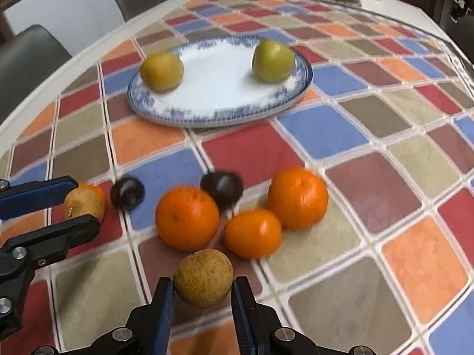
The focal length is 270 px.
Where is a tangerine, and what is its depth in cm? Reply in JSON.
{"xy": [252, 232], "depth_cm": 15.2}
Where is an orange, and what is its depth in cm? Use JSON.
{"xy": [188, 217], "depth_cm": 15.5}
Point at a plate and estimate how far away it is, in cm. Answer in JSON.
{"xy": [218, 91], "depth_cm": 26.9}
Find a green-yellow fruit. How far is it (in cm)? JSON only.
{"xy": [273, 60], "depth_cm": 23.5}
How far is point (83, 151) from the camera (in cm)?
26.2
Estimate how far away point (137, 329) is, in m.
0.083
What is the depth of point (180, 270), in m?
0.116
